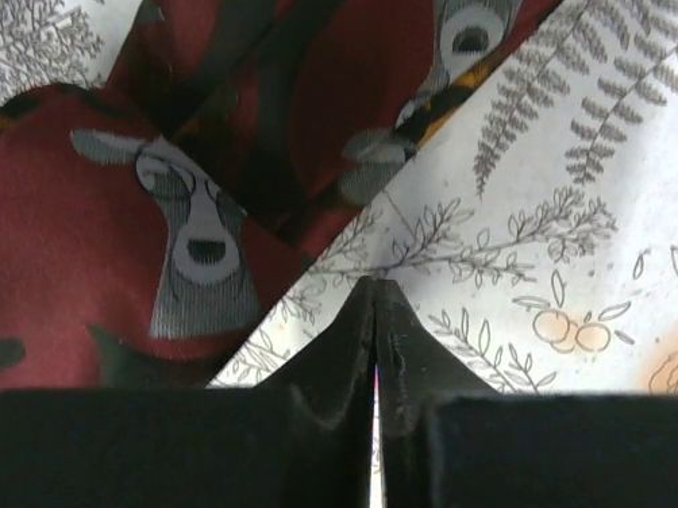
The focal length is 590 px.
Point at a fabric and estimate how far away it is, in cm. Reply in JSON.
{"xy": [76, 276], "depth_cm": 10.5}
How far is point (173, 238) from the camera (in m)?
0.110
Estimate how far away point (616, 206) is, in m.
0.132
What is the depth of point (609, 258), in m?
0.137
